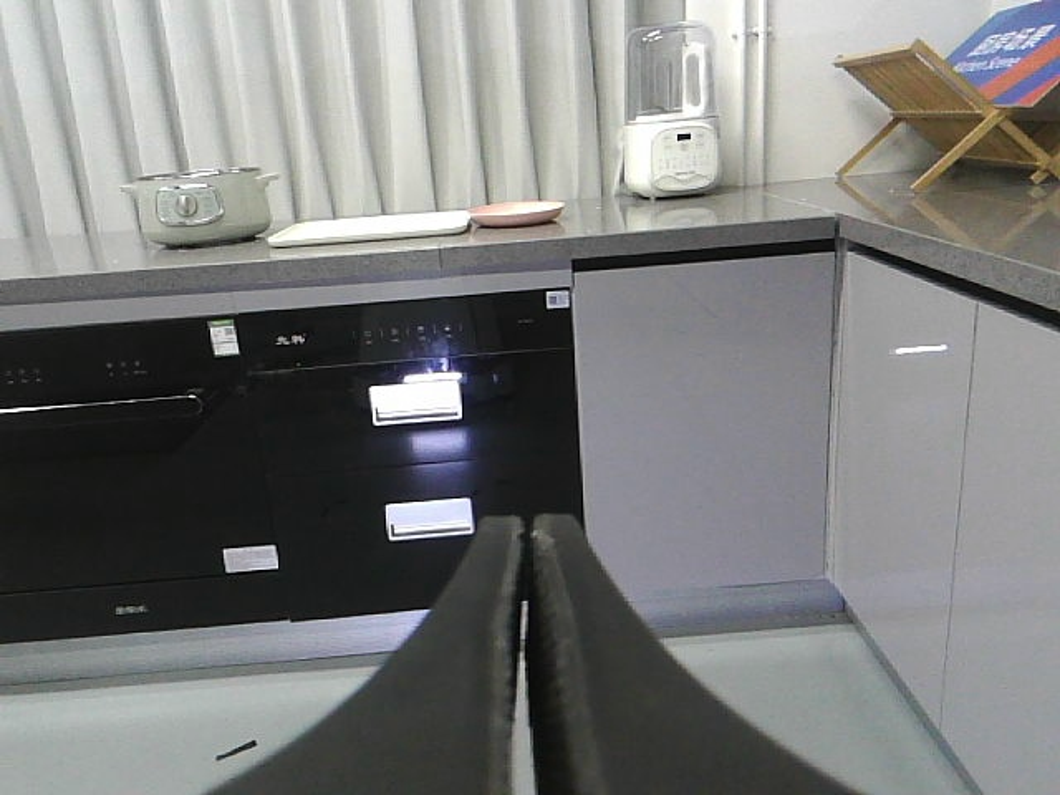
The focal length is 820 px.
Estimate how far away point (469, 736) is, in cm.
6.6
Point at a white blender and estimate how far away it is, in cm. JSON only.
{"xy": [671, 158], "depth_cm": 177.9}
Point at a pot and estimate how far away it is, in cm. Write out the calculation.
Pixel: (207, 206)
Edge pixels: (198, 171), (206, 244)
Apparent size = √((206 - 198)² + (244 - 171)²) = 73 px
Real size ≈ 13.5 cm
Distance from the camera = focal length · real size / apparent size = 820 · 13.5 / 73 = 151.6 cm
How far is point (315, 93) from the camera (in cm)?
193.0
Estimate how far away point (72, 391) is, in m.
1.424
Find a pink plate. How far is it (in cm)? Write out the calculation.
Pixel: (505, 214)
Edge pixels: (471, 213), (558, 213)
Apparent size = 558 - 471 = 87 px
Real size ≈ 17.8 cm
Distance from the camera = focal length · real size / apparent size = 820 · 17.8 / 87 = 167.8 cm
